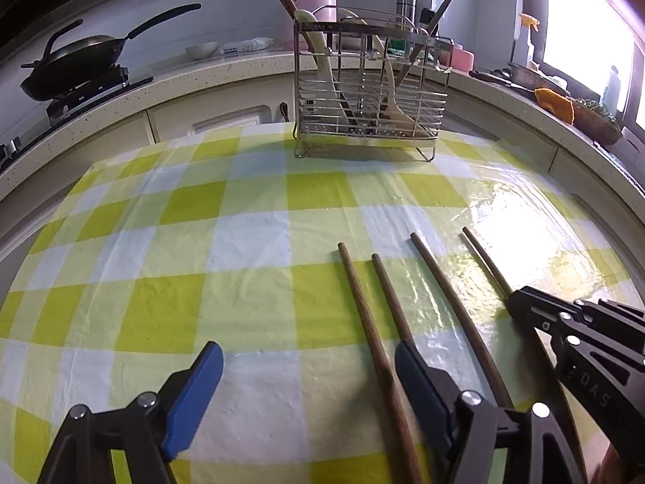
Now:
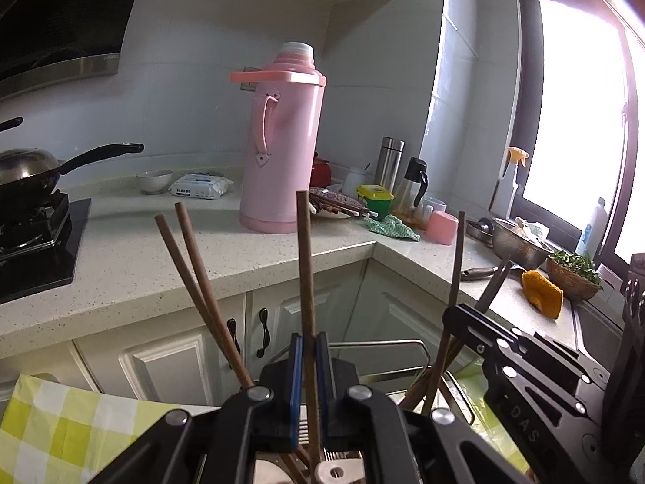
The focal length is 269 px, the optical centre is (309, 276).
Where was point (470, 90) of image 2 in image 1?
out of view
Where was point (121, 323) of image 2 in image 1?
[196, 88]
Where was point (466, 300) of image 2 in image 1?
[478, 85]
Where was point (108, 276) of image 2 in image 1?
[184, 71]
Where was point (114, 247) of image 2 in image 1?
[182, 69]
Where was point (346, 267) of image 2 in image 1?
[377, 76]
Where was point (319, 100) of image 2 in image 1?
out of view
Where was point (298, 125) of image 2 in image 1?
out of view
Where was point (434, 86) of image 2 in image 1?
out of view
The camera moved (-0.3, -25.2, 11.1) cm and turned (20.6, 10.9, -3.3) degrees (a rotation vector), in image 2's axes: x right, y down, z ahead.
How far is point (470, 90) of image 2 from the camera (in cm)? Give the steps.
Same point in image 1: out of view, so can't triangulate
Depth by eye: about 68.1 cm
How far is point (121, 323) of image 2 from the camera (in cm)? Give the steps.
Same point in image 1: (196, 88)
Lens distortion: too large to triangulate
Depth by eye: about 27.6 cm
